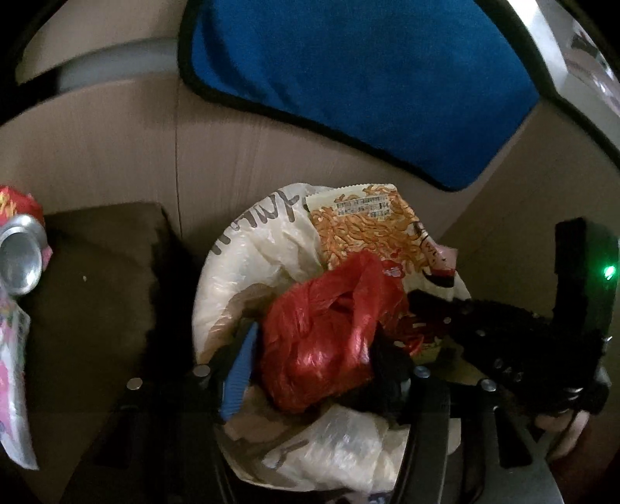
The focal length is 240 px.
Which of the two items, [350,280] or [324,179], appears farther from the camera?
[324,179]

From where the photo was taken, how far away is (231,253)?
14.2 cm

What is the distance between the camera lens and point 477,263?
324mm

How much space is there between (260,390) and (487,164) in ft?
1.187

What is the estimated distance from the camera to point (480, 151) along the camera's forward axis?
22.0 cm

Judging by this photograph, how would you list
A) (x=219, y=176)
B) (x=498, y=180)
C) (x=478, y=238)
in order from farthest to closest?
(x=478, y=238) > (x=498, y=180) > (x=219, y=176)

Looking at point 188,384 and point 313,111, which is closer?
point 188,384

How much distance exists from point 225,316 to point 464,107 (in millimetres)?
276

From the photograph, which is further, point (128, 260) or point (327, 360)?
point (128, 260)

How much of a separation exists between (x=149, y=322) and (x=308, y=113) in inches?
7.28

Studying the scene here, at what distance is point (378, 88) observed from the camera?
144 mm

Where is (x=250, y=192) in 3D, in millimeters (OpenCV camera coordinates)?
(-55, -64, 209)

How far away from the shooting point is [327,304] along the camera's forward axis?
0.121 metres

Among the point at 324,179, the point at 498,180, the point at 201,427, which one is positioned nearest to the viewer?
the point at 201,427

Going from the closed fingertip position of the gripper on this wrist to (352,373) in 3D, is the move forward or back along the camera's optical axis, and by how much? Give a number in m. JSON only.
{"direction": "back", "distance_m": 0.033}

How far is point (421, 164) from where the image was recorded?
0.729 feet

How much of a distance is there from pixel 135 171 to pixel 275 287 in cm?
15.4

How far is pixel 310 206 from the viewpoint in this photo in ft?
0.598

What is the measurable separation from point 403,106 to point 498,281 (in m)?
0.299

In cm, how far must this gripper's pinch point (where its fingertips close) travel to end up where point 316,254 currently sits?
6.0

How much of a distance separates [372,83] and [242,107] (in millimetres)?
99

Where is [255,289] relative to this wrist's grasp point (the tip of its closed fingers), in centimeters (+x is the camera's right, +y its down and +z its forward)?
(-3.4, -1.8, 1.5)

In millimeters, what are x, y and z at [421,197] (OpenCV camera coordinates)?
(144, -84, 280)

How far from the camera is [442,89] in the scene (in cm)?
14.7

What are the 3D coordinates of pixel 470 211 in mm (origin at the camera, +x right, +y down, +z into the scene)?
(266, -84, 327)

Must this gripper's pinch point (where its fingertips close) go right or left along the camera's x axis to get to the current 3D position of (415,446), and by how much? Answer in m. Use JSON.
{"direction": "right", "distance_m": 0.028}

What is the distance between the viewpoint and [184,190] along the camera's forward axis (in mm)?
184
